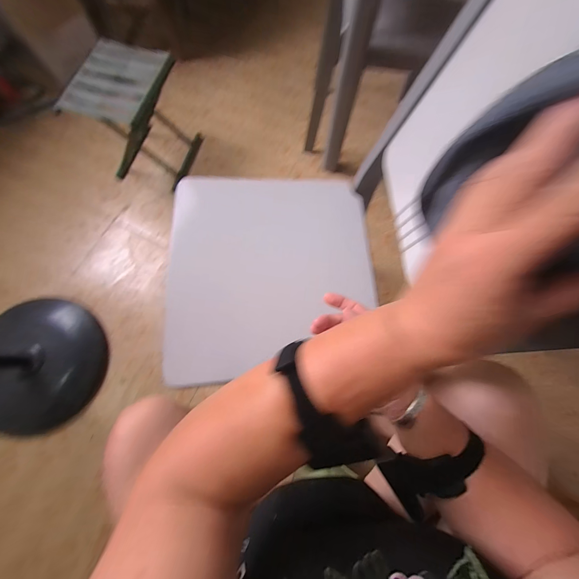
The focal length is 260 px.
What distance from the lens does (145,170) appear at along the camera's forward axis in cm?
102.4

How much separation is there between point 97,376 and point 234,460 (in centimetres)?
91.3

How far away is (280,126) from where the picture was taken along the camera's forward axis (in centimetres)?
110.5

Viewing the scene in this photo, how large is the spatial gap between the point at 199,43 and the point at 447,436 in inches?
64.14

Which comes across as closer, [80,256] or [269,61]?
[80,256]

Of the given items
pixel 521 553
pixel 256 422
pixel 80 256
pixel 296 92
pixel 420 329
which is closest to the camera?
pixel 420 329

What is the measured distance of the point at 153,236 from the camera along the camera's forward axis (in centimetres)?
97.2

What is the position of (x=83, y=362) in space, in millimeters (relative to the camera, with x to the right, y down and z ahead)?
(-674, 240, 843)

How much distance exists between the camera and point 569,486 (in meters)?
0.754

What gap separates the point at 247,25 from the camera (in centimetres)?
114.2

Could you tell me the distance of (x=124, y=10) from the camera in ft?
3.808

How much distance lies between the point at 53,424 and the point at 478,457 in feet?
3.673

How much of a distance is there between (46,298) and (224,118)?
0.975 metres

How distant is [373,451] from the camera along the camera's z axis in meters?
0.229

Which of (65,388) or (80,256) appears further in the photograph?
(80,256)

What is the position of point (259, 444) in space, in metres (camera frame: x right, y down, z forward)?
(-0.022, 0.114, 0.190)

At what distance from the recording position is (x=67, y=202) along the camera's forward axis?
1.005m

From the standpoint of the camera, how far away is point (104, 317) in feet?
2.853

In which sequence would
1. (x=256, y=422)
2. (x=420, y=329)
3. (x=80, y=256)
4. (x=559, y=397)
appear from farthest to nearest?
(x=80, y=256), (x=559, y=397), (x=256, y=422), (x=420, y=329)

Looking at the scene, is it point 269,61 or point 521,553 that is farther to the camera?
point 269,61

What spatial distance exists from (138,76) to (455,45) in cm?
96.1

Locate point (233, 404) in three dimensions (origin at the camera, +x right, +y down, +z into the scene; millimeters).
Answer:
(-46, 95, 213)

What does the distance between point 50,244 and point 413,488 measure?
1288 mm
